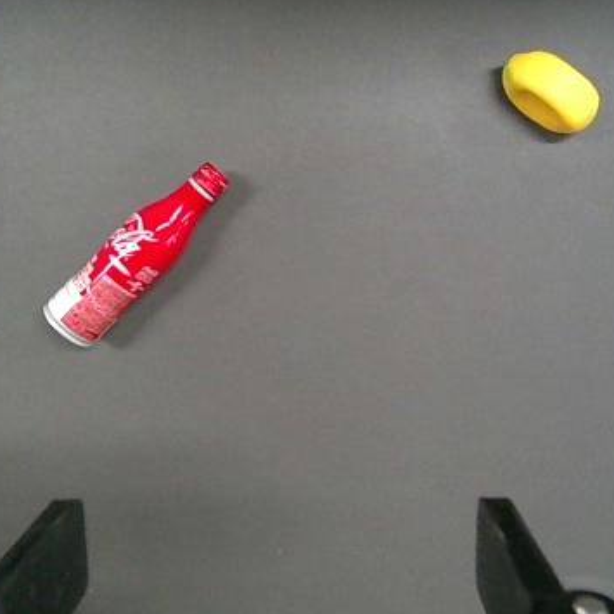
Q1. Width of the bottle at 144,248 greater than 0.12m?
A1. No.

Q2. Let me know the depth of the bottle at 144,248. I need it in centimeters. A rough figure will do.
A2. Approximately 54cm.

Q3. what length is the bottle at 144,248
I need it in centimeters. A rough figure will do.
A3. Approximately 19cm.

